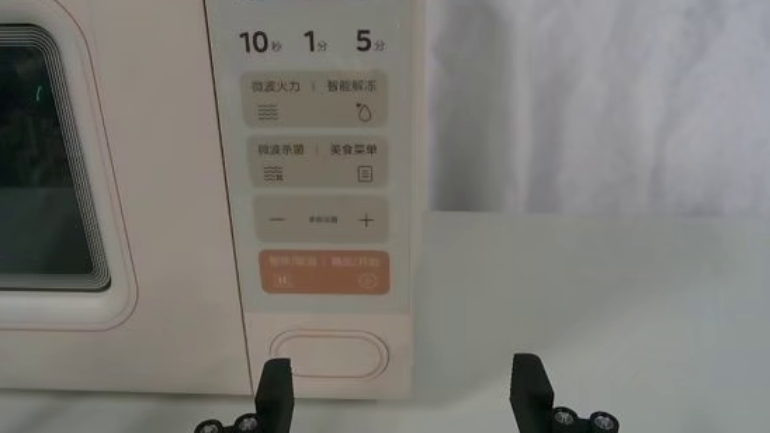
Okay, and how long is the wide cream button located at column 329, row 353? Tell me briefly.
The length of the wide cream button located at column 329, row 353 is about 5.7 cm.
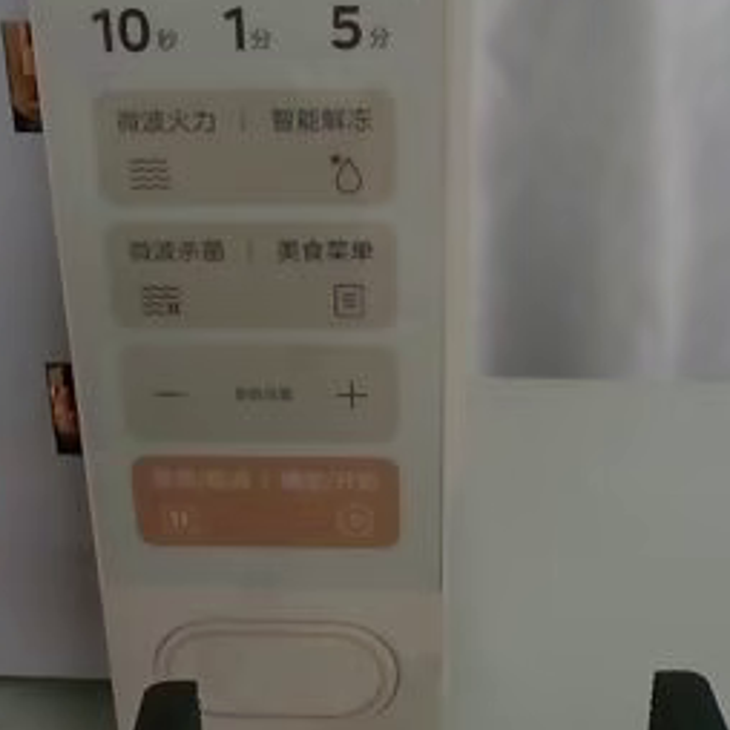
Okay, and how long is the orange key located at column 265, row 498? Tell me briefly.
The length of the orange key located at column 265, row 498 is about 5.8 cm.
